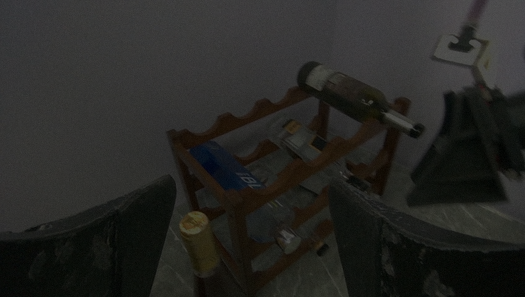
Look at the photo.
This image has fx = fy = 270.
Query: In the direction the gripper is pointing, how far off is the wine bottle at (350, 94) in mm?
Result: 344
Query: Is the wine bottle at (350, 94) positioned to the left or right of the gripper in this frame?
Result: right
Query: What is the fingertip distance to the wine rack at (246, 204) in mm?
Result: 224
